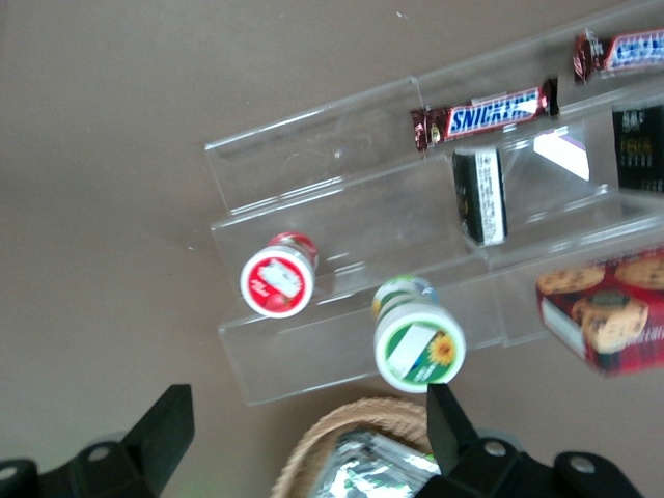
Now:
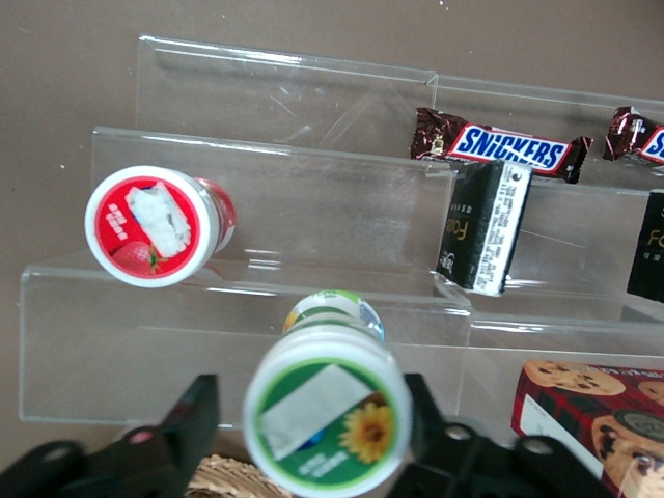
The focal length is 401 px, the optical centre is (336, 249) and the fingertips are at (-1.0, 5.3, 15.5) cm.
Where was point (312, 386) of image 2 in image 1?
[406, 338]
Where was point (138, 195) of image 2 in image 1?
[264, 270]
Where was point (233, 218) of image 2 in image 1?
[314, 248]
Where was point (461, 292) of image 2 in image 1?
[477, 248]
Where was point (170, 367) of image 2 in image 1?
[318, 353]
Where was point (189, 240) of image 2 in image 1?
[300, 283]
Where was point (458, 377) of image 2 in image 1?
[493, 302]
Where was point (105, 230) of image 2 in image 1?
[255, 295]
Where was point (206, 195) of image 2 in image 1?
[298, 254]
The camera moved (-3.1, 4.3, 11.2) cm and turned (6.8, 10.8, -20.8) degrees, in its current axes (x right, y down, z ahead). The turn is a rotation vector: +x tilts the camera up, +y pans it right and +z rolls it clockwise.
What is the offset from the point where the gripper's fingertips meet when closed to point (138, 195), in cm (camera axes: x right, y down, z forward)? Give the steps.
Match in image 1: (264, 270)
Lens distortion: small
With the camera's turn undone = (264, 270) rotated by (-6.8, -10.8, 20.8) degrees = (171, 277)
Disparity in y = 277 − 195 = 82 px
Pixels from centre = 277 − 249 = 28 px
Depth = (focal length × move down − pixels from centre × move ahead) ÷ disparity = (401 × 4.3 − 28 × 11.2) ÷ 82 = (1724.3 − 313.6) ÷ 82 = 1410.7 ÷ 82 = 17.2 cm
Right of the camera = (x − centre x) × depth ÷ focal length = (138 − 336) × 17.2 ÷ 401 = -8.5 cm
Down from the camera = (y − centre y) × depth ÷ focal length = (195 − 249) × 17.2 ÷ 401 = -2.3 cm
Offset = (right, down, depth) − fingertips = (-8.5, -2.3, 17.2) − (-1.0, 5.3, 15.5) = (-7.5, -7.6, 1.7) cm
If I closed now, would that point be between the fingertips? no
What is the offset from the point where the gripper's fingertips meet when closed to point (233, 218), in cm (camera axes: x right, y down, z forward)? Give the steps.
Match in image 1: (314, 248)
Lens distortion: small
With the camera's turn undone = (314, 248) rotated by (-6.8, -10.8, 20.8) degrees = (231, 274)
Disparity in y = 274 − 218 = 56 px
Pixels from centre = 274 − 249 = 25 px
Depth = (focal length × move down − pixels from centre × move ahead) ÷ disparity = (401 × 4.3 − 25 × 11.2) ÷ 56 = (1724.3 − 280) ÷ 56 = 1444.3 ÷ 56 = 25.8 cm
Right of the camera = (x − centre x) × depth ÷ focal length = (233 − 336) × 25.8 ÷ 401 = -6.6 cm
Down from the camera = (y − centre y) × depth ÷ focal length = (218 − 249) × 25.8 ÷ 401 = -2.0 cm
Offset = (right, down, depth) − fingertips = (-6.6, -2.0, 25.8) − (-1.0, 5.3, 15.5) = (-5.6, -7.3, 10.3) cm
If I closed now, would that point be between the fingertips? no
